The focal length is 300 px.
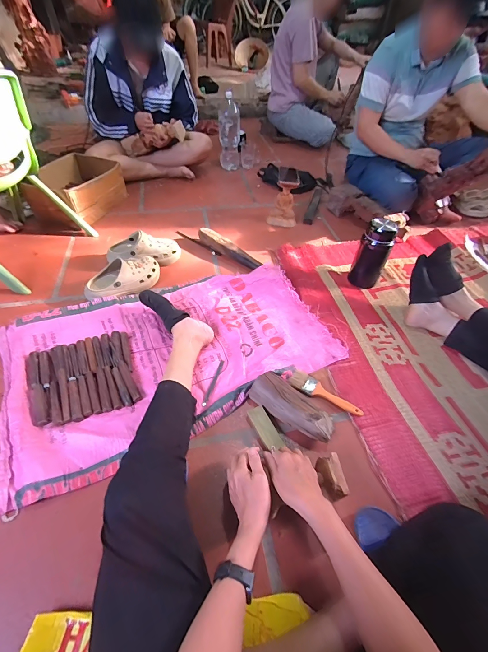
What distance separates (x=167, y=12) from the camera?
79.41 inches

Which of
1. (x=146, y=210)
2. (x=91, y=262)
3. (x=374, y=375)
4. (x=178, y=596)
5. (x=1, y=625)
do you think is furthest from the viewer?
(x=146, y=210)

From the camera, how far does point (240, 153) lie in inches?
62.46

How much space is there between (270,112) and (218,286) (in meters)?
1.545

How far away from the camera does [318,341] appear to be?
827 mm

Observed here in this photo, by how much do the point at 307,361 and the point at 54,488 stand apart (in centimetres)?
60.6

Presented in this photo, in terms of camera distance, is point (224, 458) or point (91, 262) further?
point (91, 262)

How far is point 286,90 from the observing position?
1.745 metres

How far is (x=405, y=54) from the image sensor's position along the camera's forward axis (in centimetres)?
105.3

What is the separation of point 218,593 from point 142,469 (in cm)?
19.5

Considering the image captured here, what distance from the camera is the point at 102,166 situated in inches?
50.65

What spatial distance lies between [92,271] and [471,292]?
131.6 centimetres

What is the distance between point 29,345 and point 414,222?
1498mm

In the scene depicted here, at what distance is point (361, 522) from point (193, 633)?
12.94 inches

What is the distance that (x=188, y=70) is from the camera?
7.277ft

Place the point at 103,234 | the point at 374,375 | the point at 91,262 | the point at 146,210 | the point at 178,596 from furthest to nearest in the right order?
1. the point at 146,210
2. the point at 103,234
3. the point at 91,262
4. the point at 374,375
5. the point at 178,596

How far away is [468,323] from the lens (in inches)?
31.97

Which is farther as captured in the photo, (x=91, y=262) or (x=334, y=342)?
(x=91, y=262)

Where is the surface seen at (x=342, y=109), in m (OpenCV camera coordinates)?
(0.610, -1.333, 1.831)

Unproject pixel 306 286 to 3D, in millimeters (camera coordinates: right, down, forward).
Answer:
(204, -130, 975)

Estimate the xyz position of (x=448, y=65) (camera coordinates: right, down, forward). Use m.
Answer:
(0.741, -0.944, 1.080)

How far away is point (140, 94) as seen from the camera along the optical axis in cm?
133.4

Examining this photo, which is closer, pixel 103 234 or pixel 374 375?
pixel 374 375
